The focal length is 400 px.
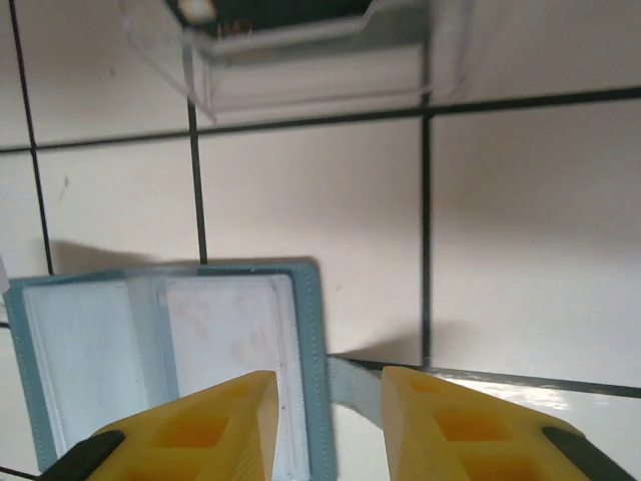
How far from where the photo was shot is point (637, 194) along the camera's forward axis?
127 millimetres

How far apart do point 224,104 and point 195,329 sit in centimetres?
9.9

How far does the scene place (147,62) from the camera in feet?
0.580

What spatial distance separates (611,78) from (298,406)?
167mm

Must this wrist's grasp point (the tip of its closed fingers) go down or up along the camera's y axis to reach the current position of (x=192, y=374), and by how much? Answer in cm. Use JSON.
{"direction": "down", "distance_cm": 2.6}

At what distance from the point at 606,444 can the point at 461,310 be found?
6.9cm

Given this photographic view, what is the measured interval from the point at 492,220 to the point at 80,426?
20.9 centimetres

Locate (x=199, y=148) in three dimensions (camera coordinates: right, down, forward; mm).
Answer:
(-53, -43, 175)

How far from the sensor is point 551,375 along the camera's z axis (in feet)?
0.471

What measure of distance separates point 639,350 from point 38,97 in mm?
284

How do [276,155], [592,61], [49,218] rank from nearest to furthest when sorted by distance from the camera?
[592,61] < [276,155] < [49,218]

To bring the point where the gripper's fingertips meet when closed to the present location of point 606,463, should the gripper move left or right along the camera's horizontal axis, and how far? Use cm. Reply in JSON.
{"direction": "right", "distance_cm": 3.7}

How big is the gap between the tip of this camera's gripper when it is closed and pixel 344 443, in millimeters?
98

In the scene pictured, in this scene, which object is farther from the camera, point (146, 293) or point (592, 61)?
point (146, 293)

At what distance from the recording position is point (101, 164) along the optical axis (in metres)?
0.194

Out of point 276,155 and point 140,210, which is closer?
point 276,155

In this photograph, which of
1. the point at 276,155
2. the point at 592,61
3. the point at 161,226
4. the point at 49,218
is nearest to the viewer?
the point at 592,61

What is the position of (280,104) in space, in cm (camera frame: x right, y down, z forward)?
(-1.6, -5.7, 16.0)

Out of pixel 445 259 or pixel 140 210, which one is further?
pixel 140 210

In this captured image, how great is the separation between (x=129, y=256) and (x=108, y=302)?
0.025 metres

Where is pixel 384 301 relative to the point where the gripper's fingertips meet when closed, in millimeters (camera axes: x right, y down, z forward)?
(24, -12, 66)

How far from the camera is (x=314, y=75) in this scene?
0.502ft

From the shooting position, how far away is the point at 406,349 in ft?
0.522

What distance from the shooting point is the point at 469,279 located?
14.7 cm

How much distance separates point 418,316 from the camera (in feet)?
0.511

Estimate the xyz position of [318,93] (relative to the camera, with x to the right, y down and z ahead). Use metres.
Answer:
(0.000, -0.059, 0.154)

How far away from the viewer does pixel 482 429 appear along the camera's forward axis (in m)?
0.068
